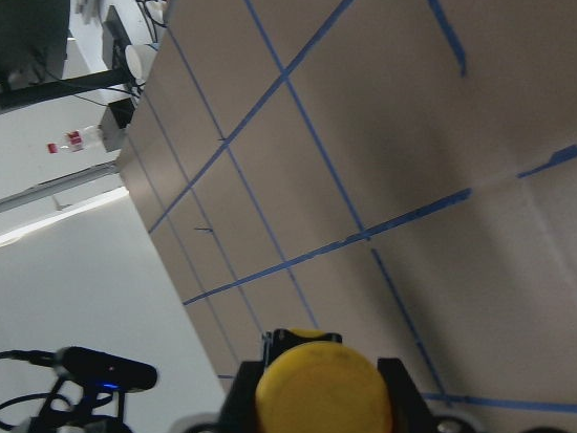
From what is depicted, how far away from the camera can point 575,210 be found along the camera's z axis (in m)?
0.41

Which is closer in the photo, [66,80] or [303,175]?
[303,175]

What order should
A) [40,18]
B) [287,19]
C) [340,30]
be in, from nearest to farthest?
[340,30] < [287,19] < [40,18]

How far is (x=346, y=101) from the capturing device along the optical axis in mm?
581

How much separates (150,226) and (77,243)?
1.16 meters

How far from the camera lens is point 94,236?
8.021 feet

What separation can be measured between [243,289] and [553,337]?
675 mm

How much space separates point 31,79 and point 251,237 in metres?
0.73

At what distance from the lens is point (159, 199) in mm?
1272

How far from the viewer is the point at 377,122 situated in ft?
1.82

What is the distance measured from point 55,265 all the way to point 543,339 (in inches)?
90.89

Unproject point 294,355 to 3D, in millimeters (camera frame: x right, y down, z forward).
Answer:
(2, 37, 131)

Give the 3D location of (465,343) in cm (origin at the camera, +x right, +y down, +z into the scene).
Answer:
(20.8, 14.9, 57.8)

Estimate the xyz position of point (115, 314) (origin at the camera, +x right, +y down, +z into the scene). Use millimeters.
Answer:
(-851, 482, 2401)

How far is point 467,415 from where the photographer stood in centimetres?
62.5

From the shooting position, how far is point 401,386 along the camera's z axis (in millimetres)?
137

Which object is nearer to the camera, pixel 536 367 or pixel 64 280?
pixel 536 367

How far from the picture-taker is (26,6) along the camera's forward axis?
3.172ft

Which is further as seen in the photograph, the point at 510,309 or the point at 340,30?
the point at 340,30

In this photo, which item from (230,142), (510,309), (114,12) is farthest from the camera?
(114,12)

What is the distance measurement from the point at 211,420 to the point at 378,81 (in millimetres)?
469

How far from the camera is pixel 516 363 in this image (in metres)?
0.53

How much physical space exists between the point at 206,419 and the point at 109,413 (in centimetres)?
42.6
